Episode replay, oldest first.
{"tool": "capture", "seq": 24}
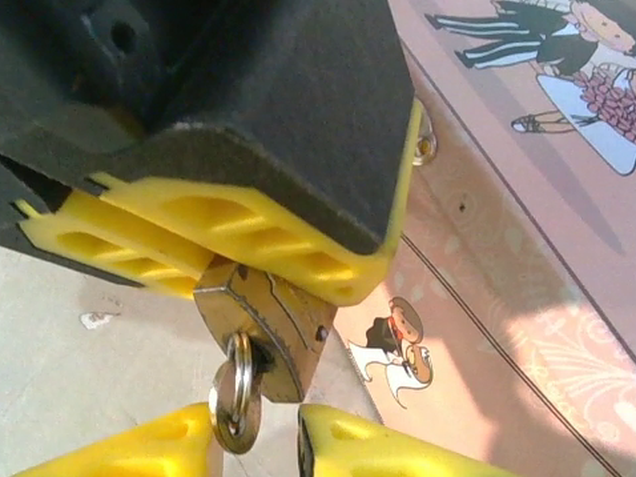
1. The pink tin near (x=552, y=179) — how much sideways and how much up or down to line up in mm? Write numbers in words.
sixty-nine millimetres right, thirty millimetres up
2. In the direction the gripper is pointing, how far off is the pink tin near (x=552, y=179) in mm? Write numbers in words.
forty-eight millimetres
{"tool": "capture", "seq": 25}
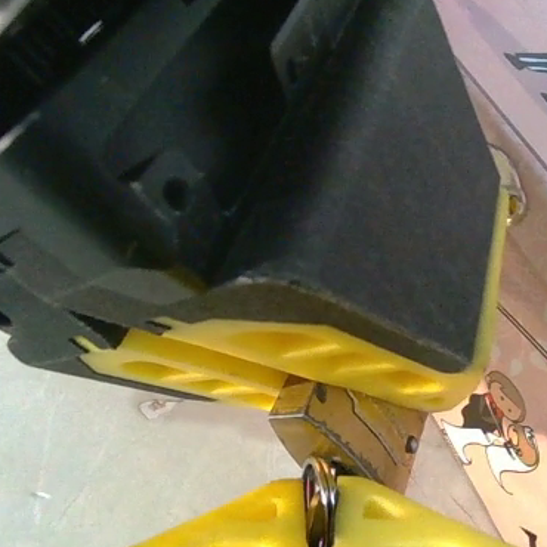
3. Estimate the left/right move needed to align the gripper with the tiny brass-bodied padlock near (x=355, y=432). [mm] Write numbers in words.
five millimetres right
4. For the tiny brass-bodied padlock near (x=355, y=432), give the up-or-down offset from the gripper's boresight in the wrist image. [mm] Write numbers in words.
fourteen millimetres up
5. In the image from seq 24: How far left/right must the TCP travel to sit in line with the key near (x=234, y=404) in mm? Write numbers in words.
five millimetres left
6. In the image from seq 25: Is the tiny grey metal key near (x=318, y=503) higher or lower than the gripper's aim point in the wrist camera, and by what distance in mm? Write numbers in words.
twelve millimetres up
